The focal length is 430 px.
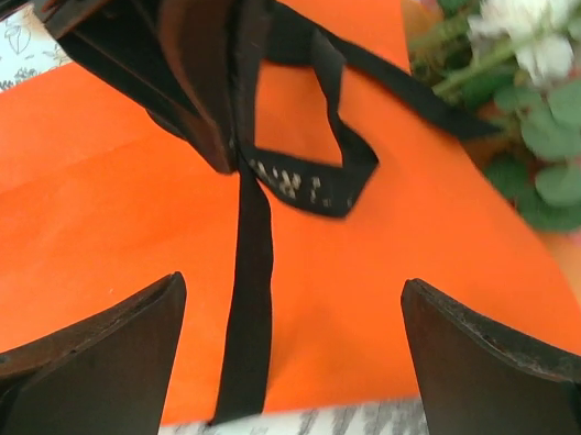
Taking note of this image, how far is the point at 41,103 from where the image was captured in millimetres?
255

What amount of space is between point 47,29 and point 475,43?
11.08 inches

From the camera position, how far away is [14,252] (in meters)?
0.23

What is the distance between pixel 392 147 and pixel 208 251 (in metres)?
0.13

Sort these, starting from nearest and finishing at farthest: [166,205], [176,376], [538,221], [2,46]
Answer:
[176,376], [166,205], [538,221], [2,46]

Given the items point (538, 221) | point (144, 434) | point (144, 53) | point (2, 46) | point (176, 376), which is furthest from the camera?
point (2, 46)

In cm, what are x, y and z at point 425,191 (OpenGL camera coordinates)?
(8.3, 1.6, -26.6)

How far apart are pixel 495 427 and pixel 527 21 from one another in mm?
294

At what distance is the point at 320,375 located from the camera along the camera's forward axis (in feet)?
0.75

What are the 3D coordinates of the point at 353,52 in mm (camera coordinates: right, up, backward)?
(41, 108, -284)

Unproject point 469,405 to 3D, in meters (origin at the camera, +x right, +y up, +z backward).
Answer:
(0.038, -0.040, -0.090)

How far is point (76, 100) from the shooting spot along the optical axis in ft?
0.85

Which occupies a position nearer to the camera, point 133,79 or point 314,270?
point 133,79

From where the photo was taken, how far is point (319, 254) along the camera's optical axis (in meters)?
0.25

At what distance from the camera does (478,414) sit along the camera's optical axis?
0.282 feet

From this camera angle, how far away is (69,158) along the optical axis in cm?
24.6

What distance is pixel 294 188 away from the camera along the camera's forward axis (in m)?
0.18

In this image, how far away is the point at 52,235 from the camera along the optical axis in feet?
0.75

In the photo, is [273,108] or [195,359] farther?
[273,108]

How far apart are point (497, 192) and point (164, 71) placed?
8.36 inches

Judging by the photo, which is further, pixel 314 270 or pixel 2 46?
pixel 2 46

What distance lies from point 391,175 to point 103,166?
169 mm

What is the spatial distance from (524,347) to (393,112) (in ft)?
0.71
